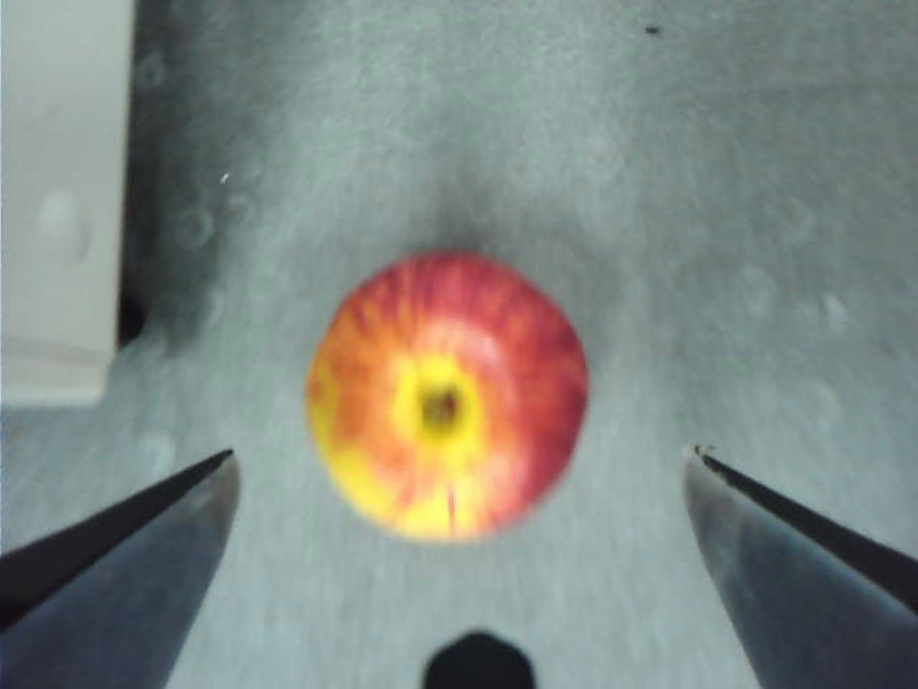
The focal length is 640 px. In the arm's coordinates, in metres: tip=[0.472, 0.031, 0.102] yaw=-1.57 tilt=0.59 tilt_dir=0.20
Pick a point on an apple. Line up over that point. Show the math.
Apple: at (448, 395)
Going straight down, the gripper lands at: (482, 468)
Offset right in the picture ≈ -0.008 m
Offset up in the picture ≈ 0.018 m
Picture right, in the arm's axes = (cos(yaw), sin(yaw)) = (cos(-1.57), sin(-1.57)) = (0.001, -1.000)
Picture up, in the arm's axes = (-sin(yaw), cos(yaw)) = (1.000, 0.001)
Move = offset right × picture right + offset up × picture up = -0.008 × (0.001, -1.000) + 0.018 × (1.000, 0.001) = (0.018, 0.008) m
Goal = tip + move = (0.472, 0.031) + (0.018, 0.008) = (0.490, 0.039) m
Length of the move = √(0.018² + 0.008²) = 0.01970 m
Already lined up (within 0.02 m)? 0.01970 < 0.02, so yes
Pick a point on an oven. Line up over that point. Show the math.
Oven: at (58, 201)
Going straight down, the gripper lands at: (482, 468)
Offset right in the picture ≈ -0.115 m
Offset up in the picture ≈ 0.070 m
Picture right, in the arm's axes = (cos(yaw), sin(yaw)) = (cos(-1.57), sin(-1.57)) = (0.001, -1.000)
Picture up, in the arm's axes = (-sin(yaw), cos(yaw)) = (1.000, 0.001)
Move = offset right × picture right + offset up × picture up = -0.115 × (0.001, -1.000) + 0.070 × (1.000, 0.001) = (0.070, 0.115) m
Goal = tip + move = (0.472, 0.031) + (0.070, 0.115) = (0.542, 0.146) m
Length of the move = √(0.070² + 0.115²) = 0.135 m
Already lined up (within 0.02 m)? 0.135 ≥ 0.02, so no
